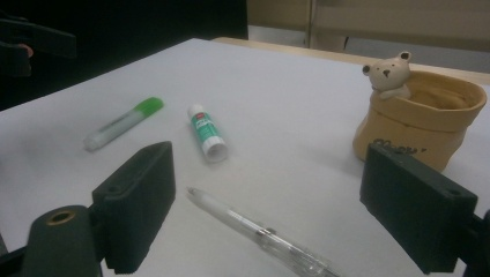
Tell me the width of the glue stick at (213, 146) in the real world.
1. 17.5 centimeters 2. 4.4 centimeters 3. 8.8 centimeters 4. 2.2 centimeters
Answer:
4
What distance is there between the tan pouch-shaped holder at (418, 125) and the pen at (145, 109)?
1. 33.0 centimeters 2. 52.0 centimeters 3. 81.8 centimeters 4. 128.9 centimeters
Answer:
1
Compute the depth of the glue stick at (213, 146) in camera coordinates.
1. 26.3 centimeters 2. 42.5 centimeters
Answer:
1
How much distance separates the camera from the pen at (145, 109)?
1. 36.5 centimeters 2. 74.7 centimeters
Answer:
1
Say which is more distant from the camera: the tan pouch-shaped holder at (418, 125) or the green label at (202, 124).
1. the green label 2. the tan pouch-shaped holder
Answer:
1
